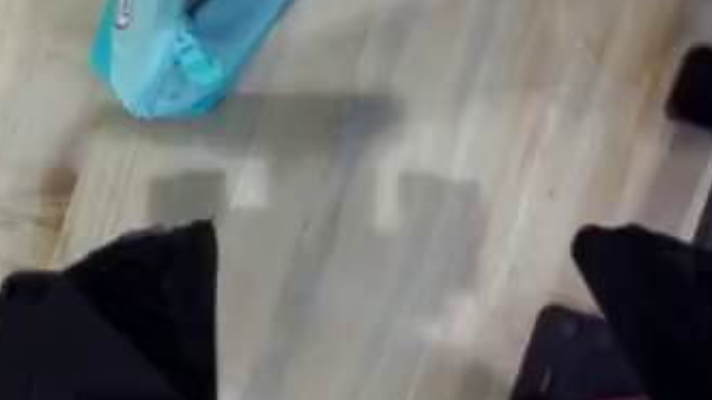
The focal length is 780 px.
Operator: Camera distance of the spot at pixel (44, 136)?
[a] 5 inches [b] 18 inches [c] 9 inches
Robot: b
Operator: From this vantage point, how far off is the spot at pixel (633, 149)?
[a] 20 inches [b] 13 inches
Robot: a
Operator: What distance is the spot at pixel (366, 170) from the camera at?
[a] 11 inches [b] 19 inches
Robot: b
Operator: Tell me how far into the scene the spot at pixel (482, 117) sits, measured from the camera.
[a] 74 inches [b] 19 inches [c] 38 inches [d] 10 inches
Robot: b
